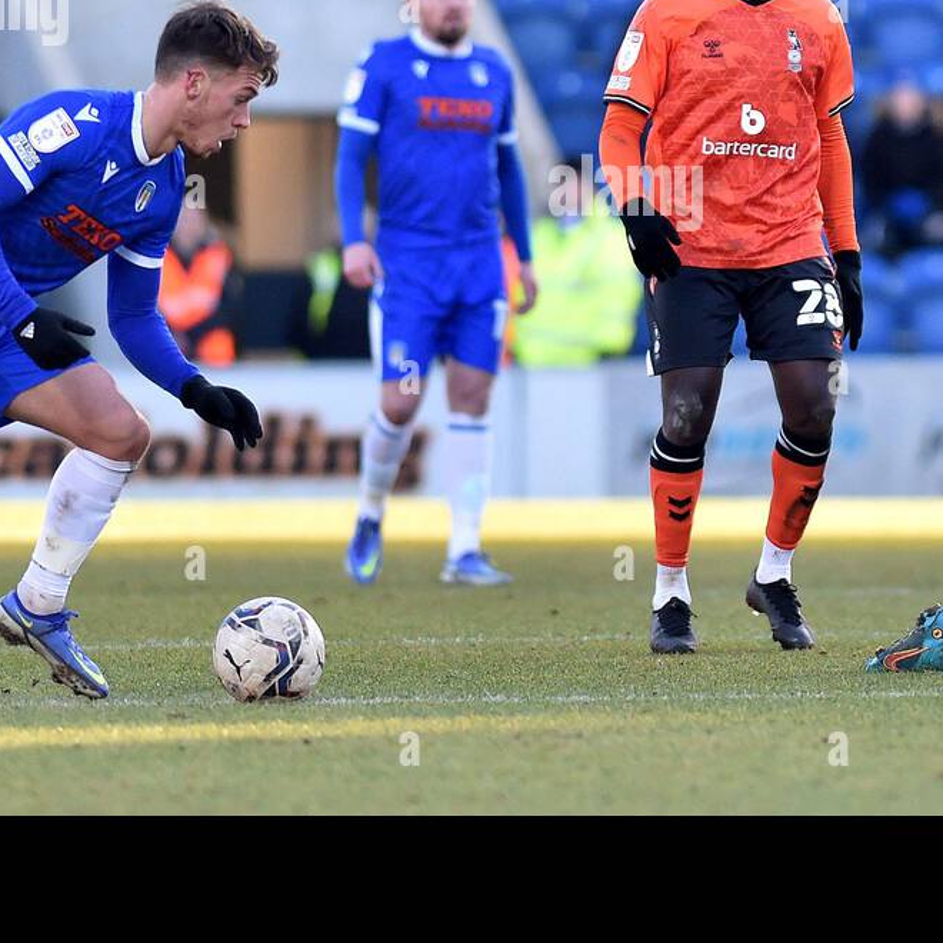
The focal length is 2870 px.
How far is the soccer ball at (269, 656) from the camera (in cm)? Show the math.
Opposite edges: (212, 649), (326, 649)
Actual size ~ 29.3 cm
Apparent size = 326 - 212 = 114 px
Distance = focal length * actual size / apparent size = 2870 * 29.3 / 114 = 737.6 cm
